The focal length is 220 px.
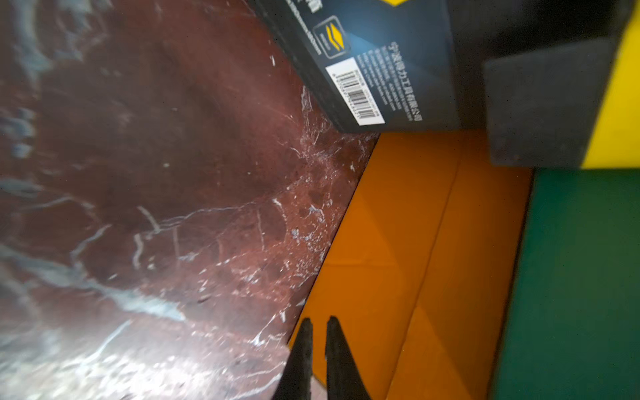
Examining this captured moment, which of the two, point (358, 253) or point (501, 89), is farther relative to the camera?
point (358, 253)

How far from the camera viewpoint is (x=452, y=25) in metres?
0.077

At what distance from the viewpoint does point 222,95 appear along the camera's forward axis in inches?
4.52

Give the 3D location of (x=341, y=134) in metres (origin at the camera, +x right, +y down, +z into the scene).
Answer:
(0.019, -0.049, 0.184)

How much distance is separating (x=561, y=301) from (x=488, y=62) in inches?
3.19

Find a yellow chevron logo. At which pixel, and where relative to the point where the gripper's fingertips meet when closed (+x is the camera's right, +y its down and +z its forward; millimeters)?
(334,36), offset (7, -121, 9)

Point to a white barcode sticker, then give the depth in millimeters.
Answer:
[360,93], 125 millimeters

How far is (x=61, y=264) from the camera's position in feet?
0.270

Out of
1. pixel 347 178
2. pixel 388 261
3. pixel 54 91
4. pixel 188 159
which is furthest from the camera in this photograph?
pixel 347 178

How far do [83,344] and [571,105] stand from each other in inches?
7.62

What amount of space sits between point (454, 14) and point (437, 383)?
149 mm

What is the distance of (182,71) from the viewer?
0.102m

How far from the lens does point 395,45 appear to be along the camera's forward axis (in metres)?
0.094

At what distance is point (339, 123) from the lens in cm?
15.9

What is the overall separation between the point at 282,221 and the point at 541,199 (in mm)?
134

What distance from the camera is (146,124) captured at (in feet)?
0.311

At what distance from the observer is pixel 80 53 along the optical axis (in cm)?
7.9

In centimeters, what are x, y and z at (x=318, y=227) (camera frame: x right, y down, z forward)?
(-0.1, 2.2, 17.8)

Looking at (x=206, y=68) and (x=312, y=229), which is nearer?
(x=206, y=68)
